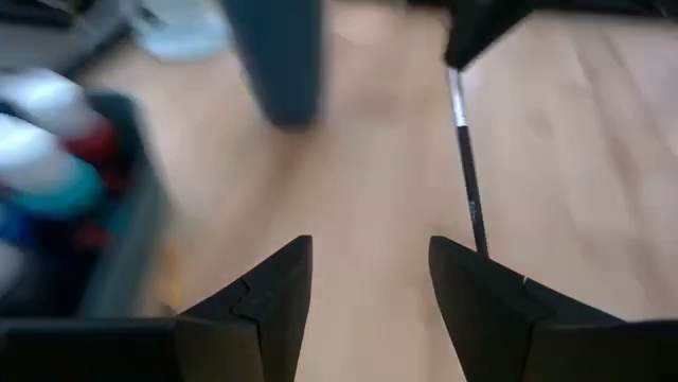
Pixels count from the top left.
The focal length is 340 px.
Pushing the white cap at pixel (38, 168) rightward: does that bring it nearer the image centre?
A: no B: yes
-> B
If this photo were rotated a quarter turn anticlockwise, which part would the white cap at pixel (38, 168) end up in, top or bottom?
A: top B: bottom
-> B
Tearing strips off a print of this image starting at its bottom, which of the dark blue plastic cup or the white cap at pixel (38, 168) is torn away first?
A: the dark blue plastic cup B: the white cap
-> B
Suppose the photo is turned upside down. Does the white cap at pixel (38, 168) end up nearer the bottom than the dark blue plastic cup?
A: yes B: no
-> B
